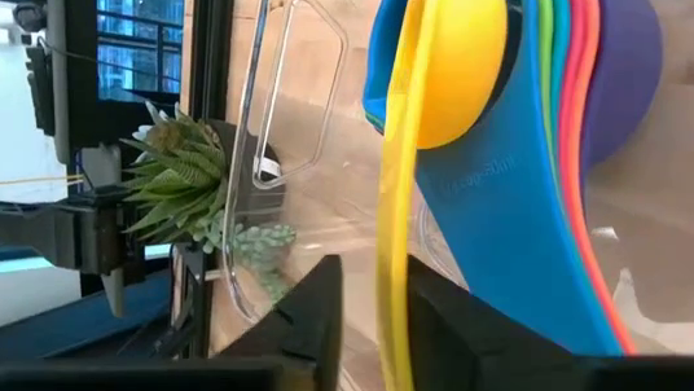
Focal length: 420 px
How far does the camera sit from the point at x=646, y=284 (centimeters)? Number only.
15.0
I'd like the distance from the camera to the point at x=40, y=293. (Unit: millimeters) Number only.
2836
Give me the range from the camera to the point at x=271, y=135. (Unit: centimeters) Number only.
37.6
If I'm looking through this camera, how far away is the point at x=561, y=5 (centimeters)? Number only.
10.0
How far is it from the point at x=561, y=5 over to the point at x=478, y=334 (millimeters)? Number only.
80
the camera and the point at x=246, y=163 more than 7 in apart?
yes
